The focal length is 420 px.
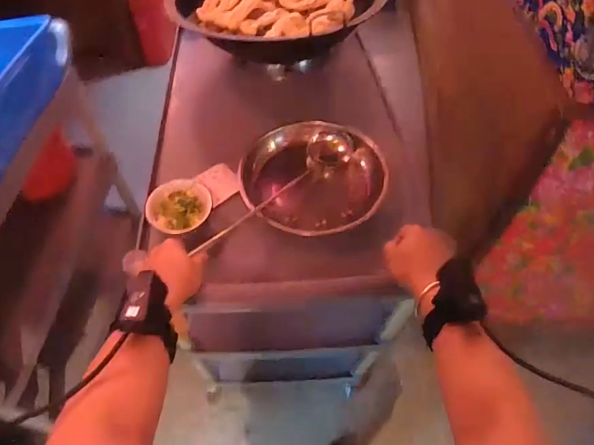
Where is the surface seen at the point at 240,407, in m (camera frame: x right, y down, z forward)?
(-0.159, 0.613, 1.280)

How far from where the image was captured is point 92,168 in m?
1.158

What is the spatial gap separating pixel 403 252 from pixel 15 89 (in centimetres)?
78.2

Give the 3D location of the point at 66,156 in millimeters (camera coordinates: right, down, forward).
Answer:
(-645, -181, 1040)

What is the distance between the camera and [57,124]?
3.237 feet

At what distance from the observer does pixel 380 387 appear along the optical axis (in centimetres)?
135.6

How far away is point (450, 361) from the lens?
37.9 centimetres

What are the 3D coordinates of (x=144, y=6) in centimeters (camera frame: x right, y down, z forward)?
(-77.7, -116.1, 190.6)

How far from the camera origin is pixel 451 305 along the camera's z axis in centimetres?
41.3

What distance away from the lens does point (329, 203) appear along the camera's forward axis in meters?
0.746

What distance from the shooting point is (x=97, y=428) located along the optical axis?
0.848ft

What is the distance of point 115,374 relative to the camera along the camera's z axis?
1.003 ft

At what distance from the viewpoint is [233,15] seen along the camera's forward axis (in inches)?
34.67
